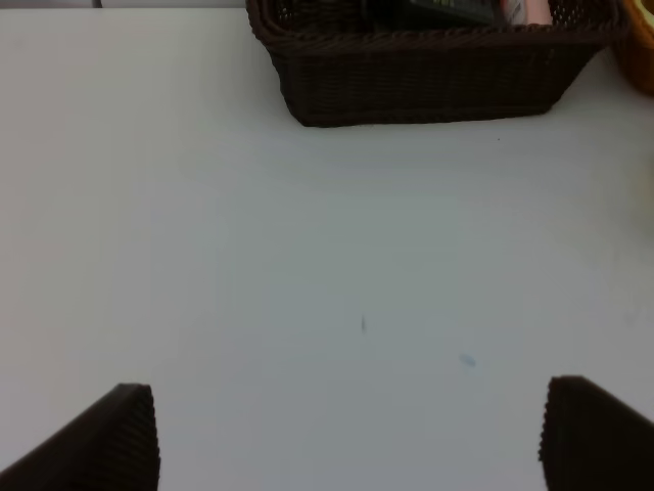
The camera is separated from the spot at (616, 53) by 61.4 cm.
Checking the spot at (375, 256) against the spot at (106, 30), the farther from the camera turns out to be the spot at (106, 30).
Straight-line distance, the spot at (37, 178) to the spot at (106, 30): 18.7 cm.
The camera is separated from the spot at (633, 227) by 49.4 cm.
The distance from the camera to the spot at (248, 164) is 50.5 cm.
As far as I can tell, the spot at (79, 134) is 51.1 cm from the camera.
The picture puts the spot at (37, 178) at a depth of 48.2 cm.
